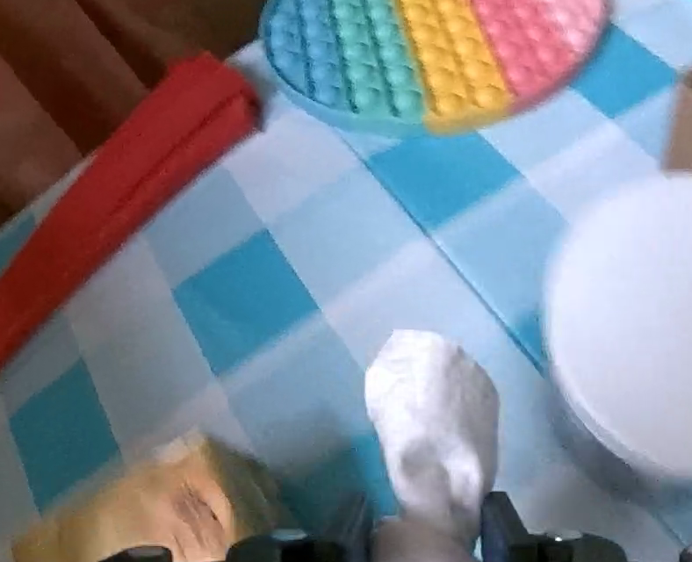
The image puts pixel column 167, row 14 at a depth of 33 in.
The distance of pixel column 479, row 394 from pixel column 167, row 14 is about 34 in.
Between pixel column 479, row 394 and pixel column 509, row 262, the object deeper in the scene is pixel column 509, row 262.
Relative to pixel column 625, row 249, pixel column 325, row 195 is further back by 5 in.
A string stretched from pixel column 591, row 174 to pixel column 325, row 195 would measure 5 in.
